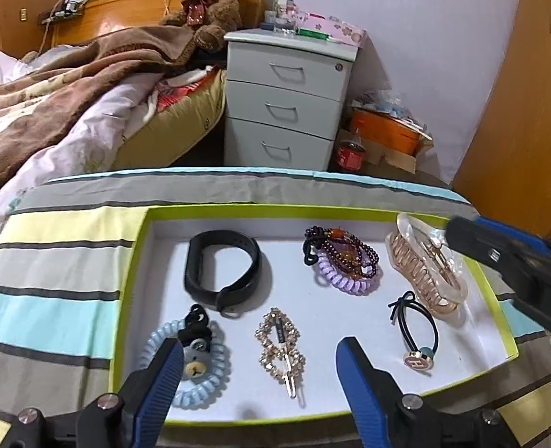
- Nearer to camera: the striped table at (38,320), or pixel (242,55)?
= striped table at (38,320)
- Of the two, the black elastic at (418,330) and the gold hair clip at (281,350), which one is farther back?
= black elastic
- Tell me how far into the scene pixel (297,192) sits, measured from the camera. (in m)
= 0.298
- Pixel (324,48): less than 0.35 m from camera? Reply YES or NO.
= NO
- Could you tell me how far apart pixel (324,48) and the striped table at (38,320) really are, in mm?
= 903
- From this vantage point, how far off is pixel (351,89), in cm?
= 120.0
